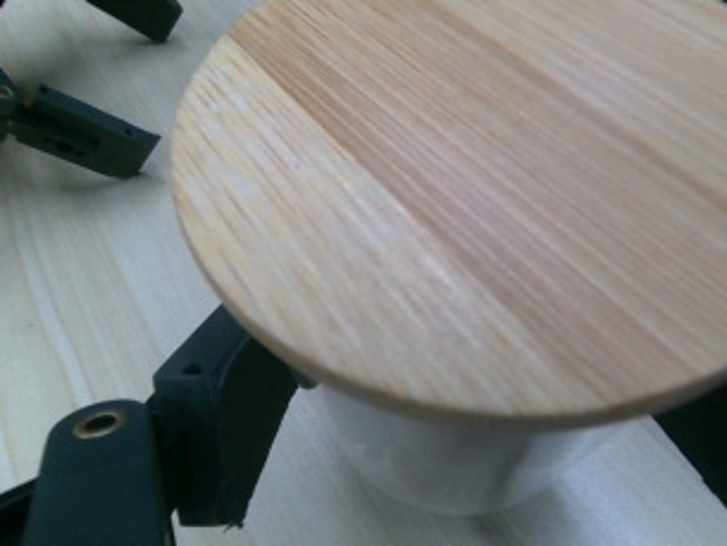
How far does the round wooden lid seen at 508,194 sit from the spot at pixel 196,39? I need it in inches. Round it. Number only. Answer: 10
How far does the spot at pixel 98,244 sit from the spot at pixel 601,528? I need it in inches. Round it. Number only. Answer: 7
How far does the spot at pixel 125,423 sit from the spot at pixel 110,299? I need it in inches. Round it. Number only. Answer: 5
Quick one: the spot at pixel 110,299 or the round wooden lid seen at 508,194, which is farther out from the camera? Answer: spot at pixel 110,299
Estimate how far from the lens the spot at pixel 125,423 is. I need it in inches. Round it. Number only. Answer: 3
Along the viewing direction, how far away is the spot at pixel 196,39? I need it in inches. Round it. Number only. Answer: 10
